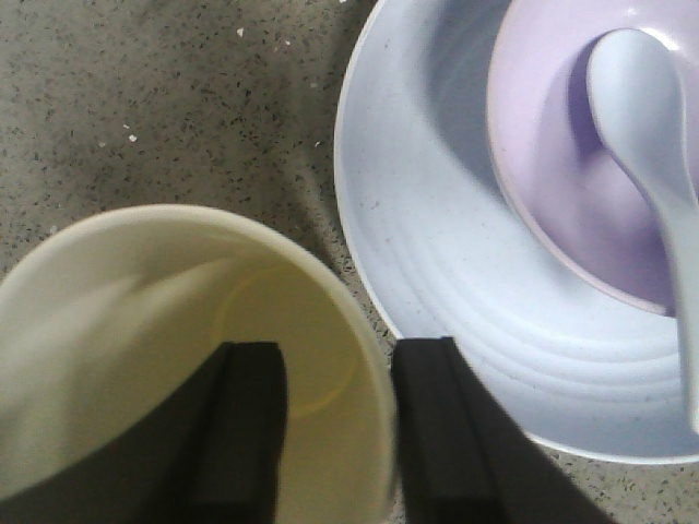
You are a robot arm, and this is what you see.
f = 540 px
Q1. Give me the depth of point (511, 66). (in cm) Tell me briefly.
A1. Point (511, 66) lies at roughly 19.4 cm from the camera.

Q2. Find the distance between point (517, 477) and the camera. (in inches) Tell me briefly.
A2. The camera sees point (517, 477) at a depth of 2.8 in.

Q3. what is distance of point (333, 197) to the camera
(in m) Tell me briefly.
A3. The estimated depth of point (333, 197) from the camera is 0.233 m.

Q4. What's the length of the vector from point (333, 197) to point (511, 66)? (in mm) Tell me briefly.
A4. As the crow flies, point (333, 197) to point (511, 66) is 86 mm.

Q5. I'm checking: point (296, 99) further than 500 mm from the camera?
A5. no

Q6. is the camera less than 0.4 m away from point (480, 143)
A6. yes

